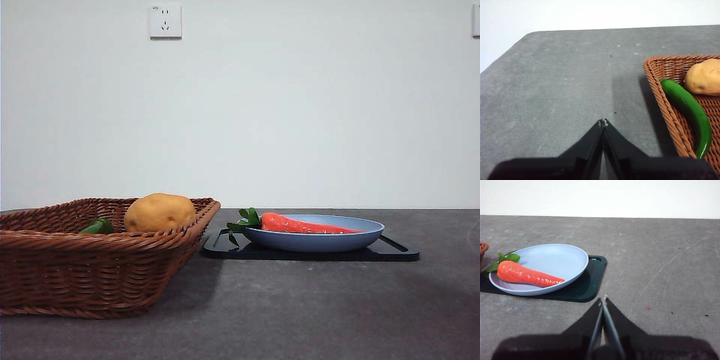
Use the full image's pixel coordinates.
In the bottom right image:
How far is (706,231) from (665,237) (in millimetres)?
145

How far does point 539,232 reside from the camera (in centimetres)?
60.6

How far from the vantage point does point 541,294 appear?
0.312 m

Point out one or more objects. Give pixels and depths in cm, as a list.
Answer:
- dark tray [588, 285]: 33.4 cm

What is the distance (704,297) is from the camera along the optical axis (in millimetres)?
303

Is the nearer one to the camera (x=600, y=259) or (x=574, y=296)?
(x=574, y=296)

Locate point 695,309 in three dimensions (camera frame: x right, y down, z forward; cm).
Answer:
(15.2, 6.6, 28.0)

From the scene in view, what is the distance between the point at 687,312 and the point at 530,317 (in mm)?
256

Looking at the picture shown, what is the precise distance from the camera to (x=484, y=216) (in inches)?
31.98

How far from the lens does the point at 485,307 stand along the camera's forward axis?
29.9 cm

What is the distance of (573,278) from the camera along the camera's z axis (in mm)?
310

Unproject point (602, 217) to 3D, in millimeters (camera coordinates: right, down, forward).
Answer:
(-2, -231, 747)

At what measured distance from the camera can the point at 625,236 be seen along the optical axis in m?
0.554

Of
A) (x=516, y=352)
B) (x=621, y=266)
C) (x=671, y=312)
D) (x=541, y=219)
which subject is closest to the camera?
(x=516, y=352)

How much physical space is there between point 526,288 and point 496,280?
61 millimetres

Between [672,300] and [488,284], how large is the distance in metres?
0.359

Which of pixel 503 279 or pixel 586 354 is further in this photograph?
pixel 503 279

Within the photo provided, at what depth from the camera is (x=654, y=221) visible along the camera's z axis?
2.228 feet
